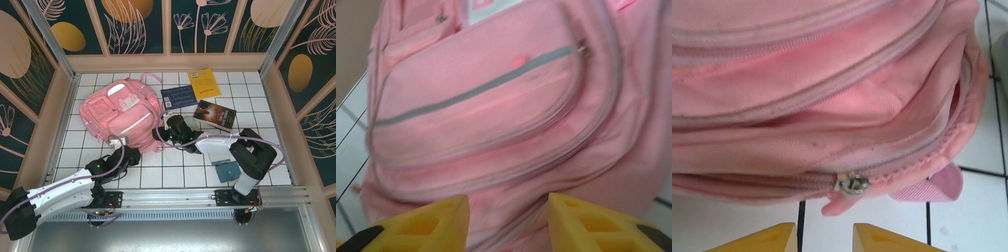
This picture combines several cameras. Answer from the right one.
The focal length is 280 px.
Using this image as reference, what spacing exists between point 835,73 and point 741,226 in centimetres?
9.1

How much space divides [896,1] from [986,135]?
0.164 m

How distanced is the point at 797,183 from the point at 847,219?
0.083 m

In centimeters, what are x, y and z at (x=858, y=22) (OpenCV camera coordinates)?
(0.9, -5.4, 14.9)

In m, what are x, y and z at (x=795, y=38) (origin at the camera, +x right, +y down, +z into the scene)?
(-0.019, -0.037, 0.117)

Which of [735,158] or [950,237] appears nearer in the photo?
[735,158]

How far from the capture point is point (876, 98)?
0.508 feet

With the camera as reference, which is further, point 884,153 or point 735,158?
point 884,153

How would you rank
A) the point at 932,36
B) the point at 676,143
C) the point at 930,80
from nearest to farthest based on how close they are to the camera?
the point at 676,143 < the point at 930,80 < the point at 932,36

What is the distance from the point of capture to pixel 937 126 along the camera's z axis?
5.42 inches

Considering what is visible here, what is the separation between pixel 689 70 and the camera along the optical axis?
0.104 metres

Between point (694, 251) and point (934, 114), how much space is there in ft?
0.440

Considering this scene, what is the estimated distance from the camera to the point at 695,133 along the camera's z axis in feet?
0.298

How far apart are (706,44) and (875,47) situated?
0.088m

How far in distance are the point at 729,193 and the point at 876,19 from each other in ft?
0.396

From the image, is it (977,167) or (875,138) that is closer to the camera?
(875,138)

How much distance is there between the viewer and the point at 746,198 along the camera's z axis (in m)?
0.099

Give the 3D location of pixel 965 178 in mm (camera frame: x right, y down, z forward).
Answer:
(103, 43, 236)

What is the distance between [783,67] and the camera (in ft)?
0.400

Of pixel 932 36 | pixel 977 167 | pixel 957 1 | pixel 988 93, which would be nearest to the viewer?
pixel 932 36

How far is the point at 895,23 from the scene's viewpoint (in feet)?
0.546

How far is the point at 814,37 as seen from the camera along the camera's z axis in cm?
12.8

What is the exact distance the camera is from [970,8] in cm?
20.6
